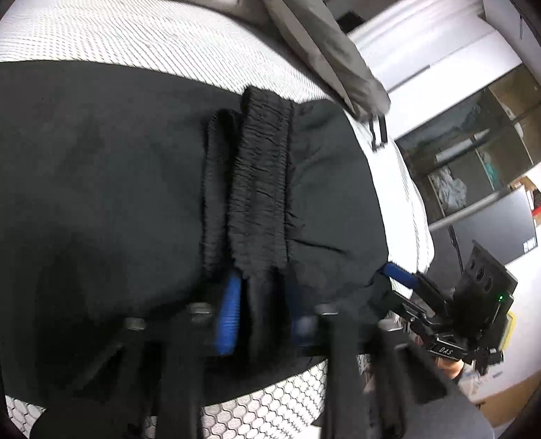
Q: please estimate depth for the surface at 73,196
Use cm.
A: 9.0 centimetres.
Q: please estimate depth for the surface at 154,186
Use cm.
A: 12.7 centimetres.
Q: please estimate depth for the surface at 115,293
Use cm.
A: 9.2 centimetres.
Q: please estimate depth for the surface at 121,288
Use cm.
A: 9.5 centimetres.
Q: please estimate depth for the surface at 124,95
Use cm.
A: 12.8 centimetres.
Q: please estimate depth for the surface at 205,131
Use cm.
A: 16.6 centimetres.
Q: distance from camera to the surface at 402,197, in cm?
A: 63.7 centimetres.
